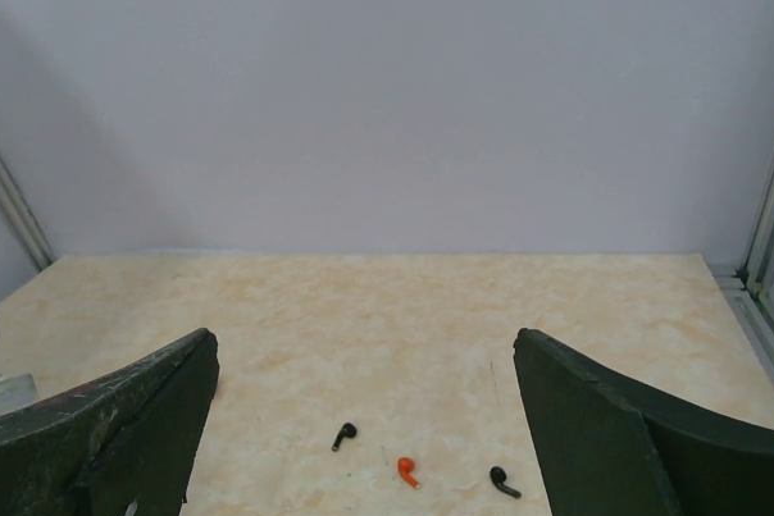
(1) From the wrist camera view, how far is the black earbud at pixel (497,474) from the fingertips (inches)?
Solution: 13.9 inches
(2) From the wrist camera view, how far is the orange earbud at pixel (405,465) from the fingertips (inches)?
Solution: 14.1 inches
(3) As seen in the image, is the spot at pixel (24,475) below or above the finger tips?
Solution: below
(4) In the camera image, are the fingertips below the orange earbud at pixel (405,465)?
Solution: no
